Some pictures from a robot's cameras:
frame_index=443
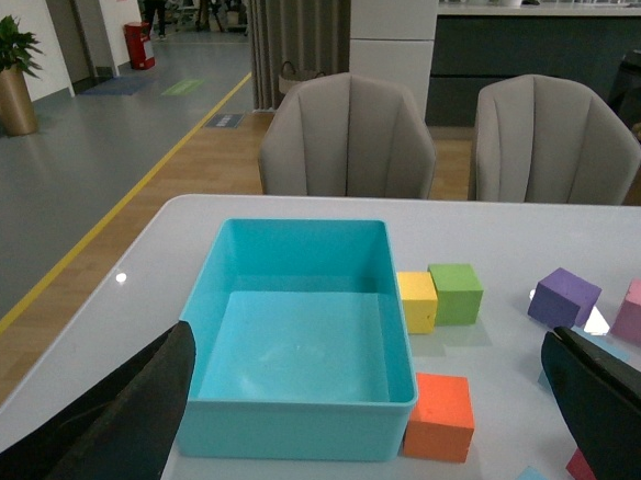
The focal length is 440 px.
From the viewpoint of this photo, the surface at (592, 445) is 8 cm away.
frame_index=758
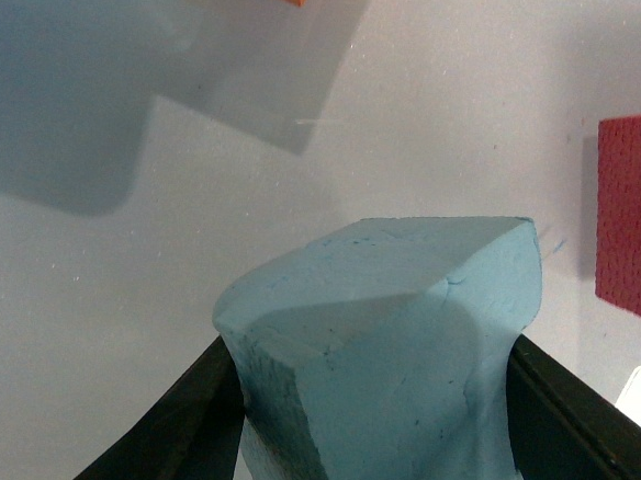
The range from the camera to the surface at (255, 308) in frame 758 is 9 cm.
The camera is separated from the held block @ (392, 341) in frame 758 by 7 cm.
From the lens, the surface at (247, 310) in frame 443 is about 62 cm away.
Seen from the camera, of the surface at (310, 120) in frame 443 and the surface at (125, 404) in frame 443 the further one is the surface at (310, 120) in frame 443.
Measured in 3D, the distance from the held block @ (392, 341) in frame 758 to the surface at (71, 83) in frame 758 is 12 cm.
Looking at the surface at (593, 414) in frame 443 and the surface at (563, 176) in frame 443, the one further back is the surface at (563, 176) in frame 443.
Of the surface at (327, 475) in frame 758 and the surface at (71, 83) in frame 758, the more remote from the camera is the surface at (71, 83) in frame 758.
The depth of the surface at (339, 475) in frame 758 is 7 cm.
